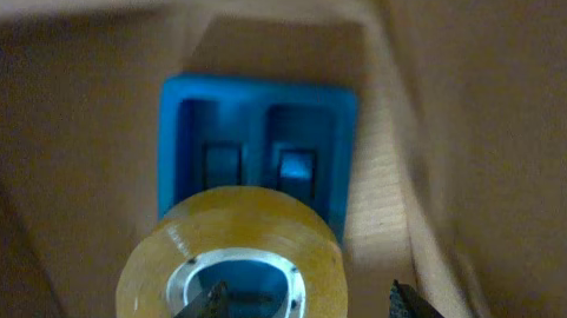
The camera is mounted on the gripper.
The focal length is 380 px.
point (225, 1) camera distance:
11.8 cm
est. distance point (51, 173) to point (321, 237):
10.1 cm
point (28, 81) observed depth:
13.1 cm
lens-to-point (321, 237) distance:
10.2 cm
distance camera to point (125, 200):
14.1 cm
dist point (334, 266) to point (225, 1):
8.4 cm
